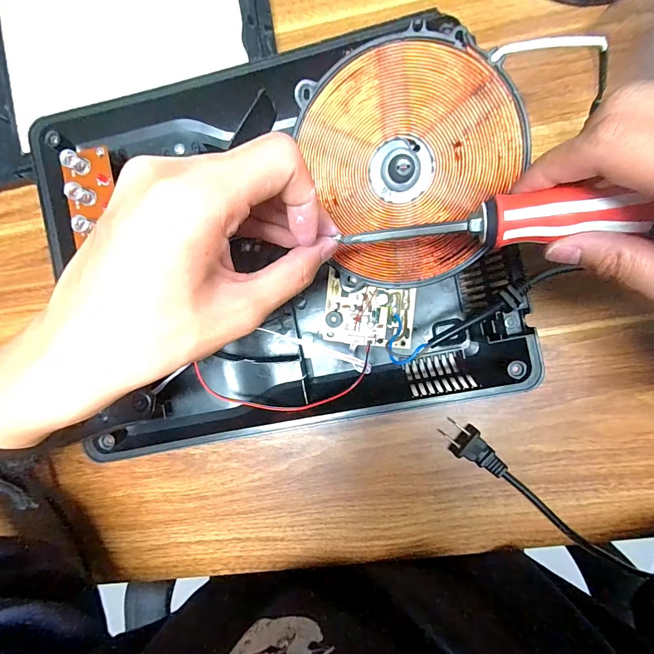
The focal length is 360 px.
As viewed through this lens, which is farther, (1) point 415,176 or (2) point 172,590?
(2) point 172,590

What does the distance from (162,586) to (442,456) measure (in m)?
0.366

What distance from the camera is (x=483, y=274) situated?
0.273m

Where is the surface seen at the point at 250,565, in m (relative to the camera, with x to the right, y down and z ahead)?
(-0.067, 0.209, 0.317)

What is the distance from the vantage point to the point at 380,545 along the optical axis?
1.003 ft

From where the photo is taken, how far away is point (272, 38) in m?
0.316

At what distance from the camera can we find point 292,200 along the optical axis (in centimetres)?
15.8

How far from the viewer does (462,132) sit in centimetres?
23.6

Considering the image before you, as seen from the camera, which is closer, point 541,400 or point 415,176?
point 415,176

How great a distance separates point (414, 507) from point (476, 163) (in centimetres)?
26.8

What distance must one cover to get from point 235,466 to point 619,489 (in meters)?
0.315

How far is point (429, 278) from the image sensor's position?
26.2 cm

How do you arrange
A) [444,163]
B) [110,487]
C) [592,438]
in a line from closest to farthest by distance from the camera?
[444,163], [592,438], [110,487]

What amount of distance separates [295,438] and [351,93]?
267mm

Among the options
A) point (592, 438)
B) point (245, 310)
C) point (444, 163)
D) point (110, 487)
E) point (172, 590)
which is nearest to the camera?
point (245, 310)

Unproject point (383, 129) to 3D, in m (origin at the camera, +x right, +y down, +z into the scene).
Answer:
(0.039, -0.134, 0.246)

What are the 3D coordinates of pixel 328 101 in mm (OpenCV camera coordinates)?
(1, -154, 247)

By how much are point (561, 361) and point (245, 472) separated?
0.281 meters

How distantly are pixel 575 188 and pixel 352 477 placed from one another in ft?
0.846

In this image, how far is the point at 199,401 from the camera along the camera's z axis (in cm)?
29.9

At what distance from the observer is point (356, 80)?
0.241 m

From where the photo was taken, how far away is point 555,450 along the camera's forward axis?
0.292 metres

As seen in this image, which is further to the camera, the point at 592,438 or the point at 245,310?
the point at 592,438
